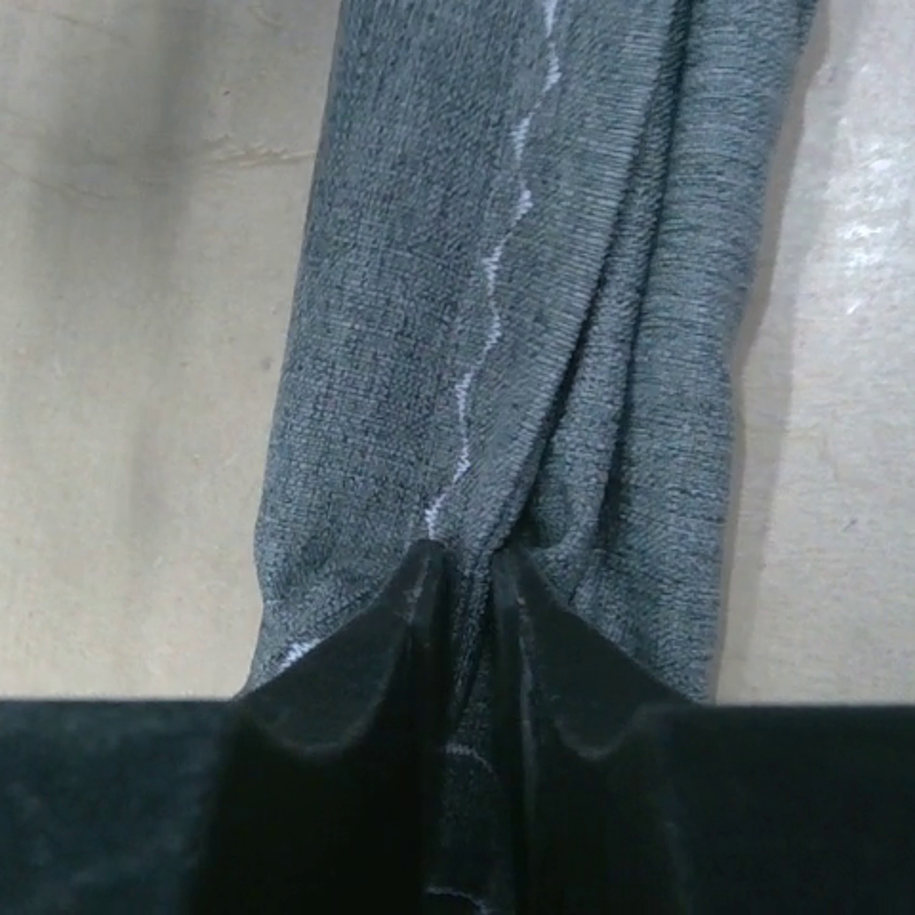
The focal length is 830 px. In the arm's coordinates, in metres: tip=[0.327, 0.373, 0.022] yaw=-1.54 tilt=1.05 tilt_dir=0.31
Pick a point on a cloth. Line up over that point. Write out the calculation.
Cloth: at (548, 134)
Where the gripper would land: (492, 555)
Error right in the image ~ 0.020 m
Error up in the image ~ 0.069 m
Image right, in the arm's axes = (cos(yaw), sin(yaw)) = (cos(-1.54), sin(-1.54)) = (0.031, -1.000)
Image up, in the arm's axes = (-sin(yaw), cos(yaw)) = (1.000, 0.031)
Move = error right * image right + error up * image up = 0.020 * (0.031, -1.000) + 0.069 * (1.000, 0.031) = (0.070, -0.018) m
New position = tip + move = (0.327, 0.373) + (0.070, -0.018) = (0.397, 0.355) m
Length of the move = sqrt(0.070**2 + (-0.018)**2) = 0.072 m
Already lined up (within 0.02 m)? 0.072 >= 0.02, so no
